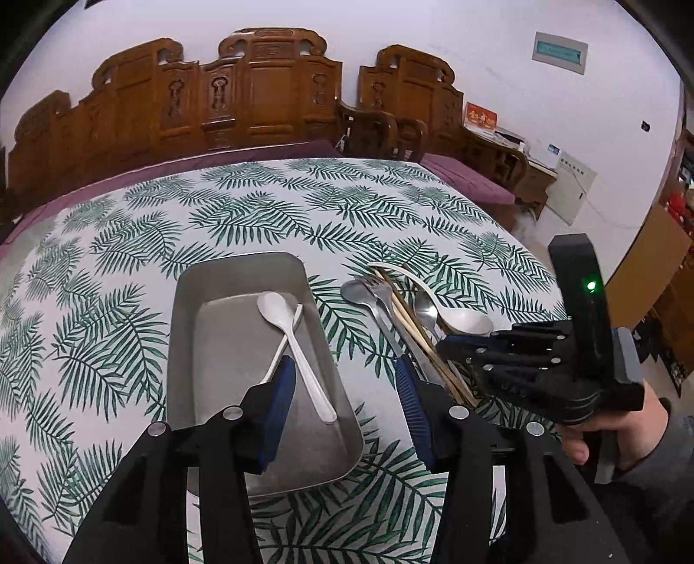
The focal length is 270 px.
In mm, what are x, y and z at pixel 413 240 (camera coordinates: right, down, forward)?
(106, -86, 407)

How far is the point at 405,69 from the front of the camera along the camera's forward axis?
41.41 inches

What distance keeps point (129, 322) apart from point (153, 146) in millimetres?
1161

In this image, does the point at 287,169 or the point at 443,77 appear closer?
the point at 287,169

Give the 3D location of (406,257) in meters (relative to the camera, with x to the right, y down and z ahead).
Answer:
(0.085, -0.053, 0.372)

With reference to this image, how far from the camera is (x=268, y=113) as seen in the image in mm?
1002

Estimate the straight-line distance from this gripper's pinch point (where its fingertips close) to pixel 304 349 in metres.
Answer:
0.119

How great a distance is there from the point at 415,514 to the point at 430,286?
0.265m

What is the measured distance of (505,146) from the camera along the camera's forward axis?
1073mm

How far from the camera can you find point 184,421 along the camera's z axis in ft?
0.504

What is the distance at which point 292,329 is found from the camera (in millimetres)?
245

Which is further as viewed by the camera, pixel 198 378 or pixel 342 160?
pixel 342 160

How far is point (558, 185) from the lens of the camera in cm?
125.1

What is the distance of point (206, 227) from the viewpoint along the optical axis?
0.365 m

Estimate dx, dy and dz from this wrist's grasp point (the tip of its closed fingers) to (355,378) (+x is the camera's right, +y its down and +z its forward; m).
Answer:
(0.008, 0.039, 0.101)

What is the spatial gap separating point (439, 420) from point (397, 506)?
0.479 feet

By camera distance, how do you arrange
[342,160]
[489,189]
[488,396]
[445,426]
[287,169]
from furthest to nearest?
[489,189], [342,160], [287,169], [488,396], [445,426]

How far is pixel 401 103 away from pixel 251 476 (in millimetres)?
1605

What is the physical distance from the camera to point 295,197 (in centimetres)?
46.3

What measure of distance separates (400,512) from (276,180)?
575 millimetres

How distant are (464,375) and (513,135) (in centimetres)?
196.3

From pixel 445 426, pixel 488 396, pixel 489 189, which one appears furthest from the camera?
pixel 489 189

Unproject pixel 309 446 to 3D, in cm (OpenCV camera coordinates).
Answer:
(-2.9, 11.7, 18.2)

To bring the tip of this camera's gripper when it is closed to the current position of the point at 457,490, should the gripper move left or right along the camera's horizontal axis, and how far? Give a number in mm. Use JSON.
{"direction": "right", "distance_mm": 26}

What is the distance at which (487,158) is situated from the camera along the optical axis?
120.9 centimetres

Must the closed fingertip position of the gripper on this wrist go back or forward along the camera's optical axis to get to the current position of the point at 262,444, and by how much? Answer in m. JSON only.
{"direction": "back", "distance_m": 0.064}

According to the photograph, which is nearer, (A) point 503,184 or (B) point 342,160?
(B) point 342,160
